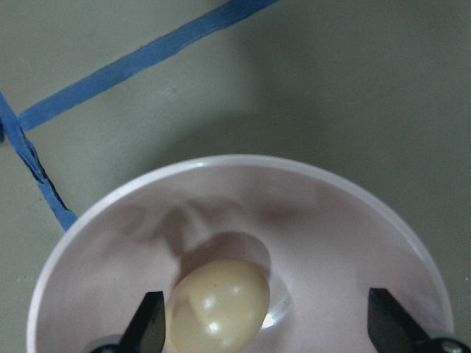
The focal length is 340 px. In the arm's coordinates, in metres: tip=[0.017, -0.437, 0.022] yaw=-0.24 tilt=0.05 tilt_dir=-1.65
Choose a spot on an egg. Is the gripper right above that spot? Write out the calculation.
Egg: at (216, 309)
Going straight down, the gripper lands at: (263, 300)
Offset right in the picture ≈ -0.022 m
Offset up in the picture ≈ 0.001 m
Picture right, in the arm's axes = (cos(yaw), sin(yaw)) = (cos(-0.24), sin(-0.24)) = (0.971, -0.238)
Picture up, in the arm's axes = (-sin(yaw), cos(yaw)) = (0.238, 0.971)
Move = offset right × picture right + offset up × picture up = -0.022 × (0.971, -0.238) + 0.001 × (0.238, 0.971) = (-0.021, 0.006) m
Target = tip + move = (0.017, -0.437) + (-0.021, 0.006) = (-0.004, -0.431) m
Distance to move = √((-0.021)² + 0.006²) = 0.022 m
Lined up (within 0.02 m)? 0.022 ≥ 0.02, so no
